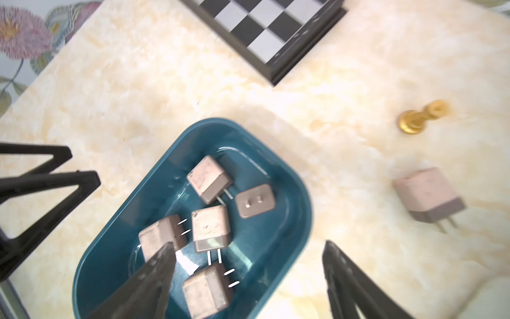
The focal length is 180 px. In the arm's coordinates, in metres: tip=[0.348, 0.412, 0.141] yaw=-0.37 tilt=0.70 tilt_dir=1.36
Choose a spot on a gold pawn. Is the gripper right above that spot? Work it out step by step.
Gold pawn: at (411, 120)
Spot straight below the gripper: (266, 225)
Gap right in the picture ~ 0.180 m
Gap up in the picture ~ 0.118 m
Picture right, in the arm's axes = (cos(yaw), sin(yaw)) = (cos(-0.37), sin(-0.37)) = (0.932, -0.362)
Picture up, in the arm's axes = (-sin(yaw), cos(yaw)) = (0.362, 0.932)
Move = gap right * picture right + gap up * picture up = 0.180 * (0.932, -0.362) + 0.118 * (0.362, 0.932) = (0.210, 0.045) m
New position = tip + move = (0.348, 0.412) + (0.210, 0.045) = (0.558, 0.457) m
Length of the move = sqrt(0.210**2 + 0.045**2) = 0.215 m
Lined up (within 0.02 m)? 0.215 >= 0.02, so no
